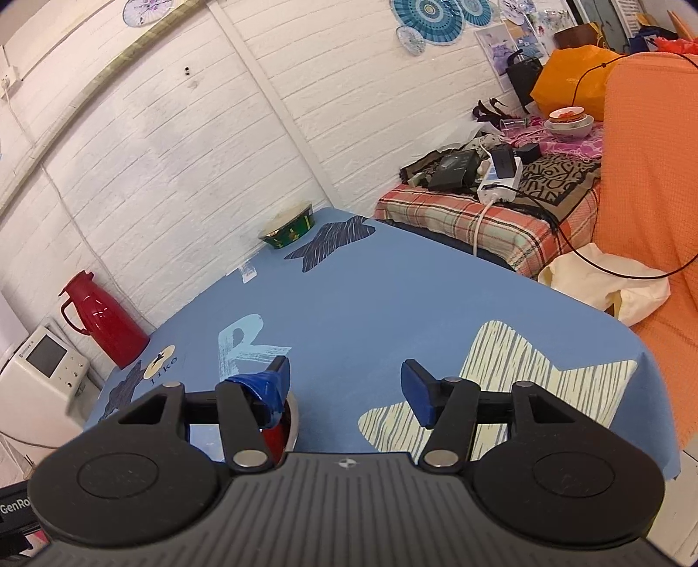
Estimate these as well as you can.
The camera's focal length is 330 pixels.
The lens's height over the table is 0.206 m.
